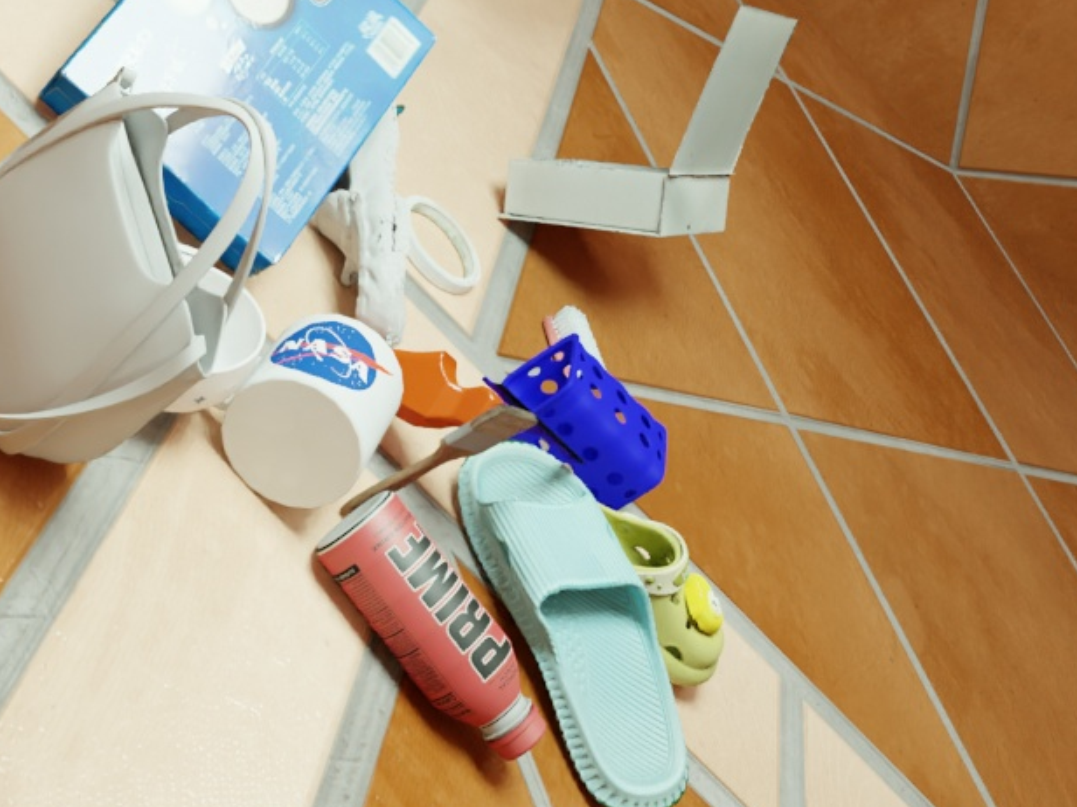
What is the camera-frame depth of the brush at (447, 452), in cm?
101.8
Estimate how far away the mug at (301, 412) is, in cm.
101.3
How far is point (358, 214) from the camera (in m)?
1.194
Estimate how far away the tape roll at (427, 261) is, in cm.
135.2
